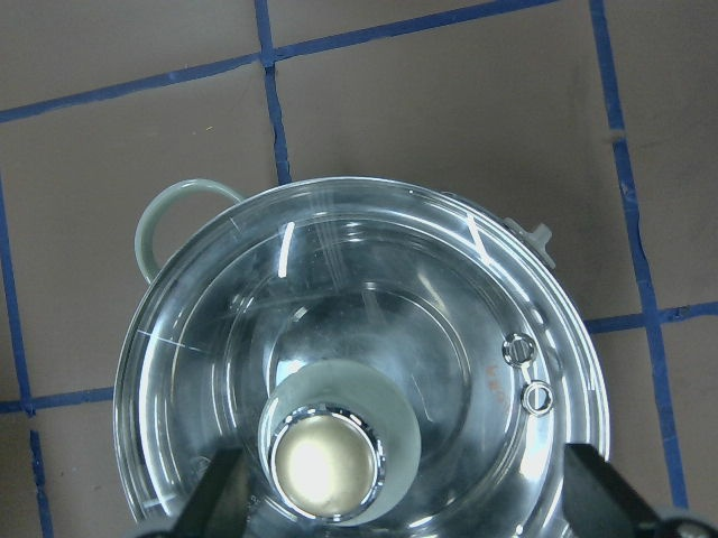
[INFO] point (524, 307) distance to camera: 10.1 inches
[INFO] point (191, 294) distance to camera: 11.0 inches
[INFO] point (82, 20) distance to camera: 16.6 inches
